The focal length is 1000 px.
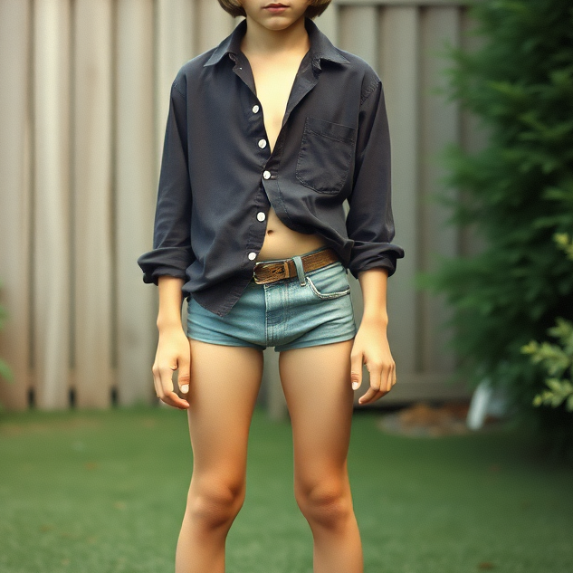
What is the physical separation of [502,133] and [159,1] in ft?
6.48

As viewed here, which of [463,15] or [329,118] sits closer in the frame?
[329,118]

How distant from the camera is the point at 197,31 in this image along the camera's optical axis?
16.9 ft

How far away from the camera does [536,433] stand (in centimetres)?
434

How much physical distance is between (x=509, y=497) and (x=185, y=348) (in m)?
2.26

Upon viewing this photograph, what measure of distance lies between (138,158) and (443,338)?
186 cm

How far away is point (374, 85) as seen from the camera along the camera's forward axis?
202 centimetres

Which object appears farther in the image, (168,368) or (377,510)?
(377,510)

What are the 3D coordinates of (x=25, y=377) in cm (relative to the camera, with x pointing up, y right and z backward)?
(-47, -135, -512)

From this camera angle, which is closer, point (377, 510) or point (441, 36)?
point (377, 510)

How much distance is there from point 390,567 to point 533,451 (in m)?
1.70

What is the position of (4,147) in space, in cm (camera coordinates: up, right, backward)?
(71, -144, -508)

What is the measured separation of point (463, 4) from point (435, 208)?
1063 mm

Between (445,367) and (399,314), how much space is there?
15.0 inches

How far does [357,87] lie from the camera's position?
1.99 metres

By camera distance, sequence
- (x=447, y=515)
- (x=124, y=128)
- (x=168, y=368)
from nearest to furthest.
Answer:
1. (x=168, y=368)
2. (x=447, y=515)
3. (x=124, y=128)

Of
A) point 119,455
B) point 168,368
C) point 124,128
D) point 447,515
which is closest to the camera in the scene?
point 168,368

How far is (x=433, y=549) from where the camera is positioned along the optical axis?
10.6 ft

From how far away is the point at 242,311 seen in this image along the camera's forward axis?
194 cm

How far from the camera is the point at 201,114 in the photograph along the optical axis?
1969mm

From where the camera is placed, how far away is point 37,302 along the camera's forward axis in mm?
5128

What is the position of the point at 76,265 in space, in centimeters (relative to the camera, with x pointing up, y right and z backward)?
(11, -109, -516)

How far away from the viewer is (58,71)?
5.13 meters
